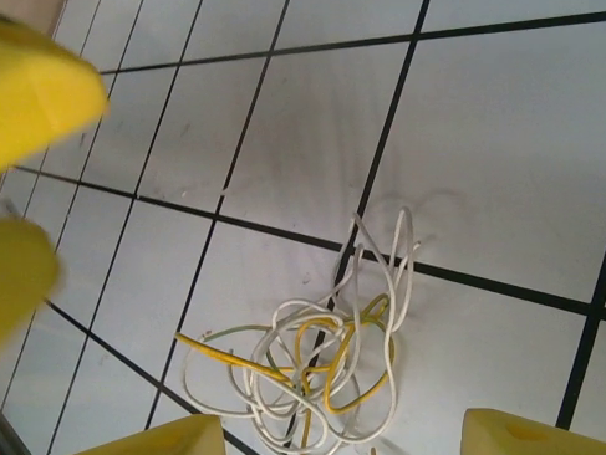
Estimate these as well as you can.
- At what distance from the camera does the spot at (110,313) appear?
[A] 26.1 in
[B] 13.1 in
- B
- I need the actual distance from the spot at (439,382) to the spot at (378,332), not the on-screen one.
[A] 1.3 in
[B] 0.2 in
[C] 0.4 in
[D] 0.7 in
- A
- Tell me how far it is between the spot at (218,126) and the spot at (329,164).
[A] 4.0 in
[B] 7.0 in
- A
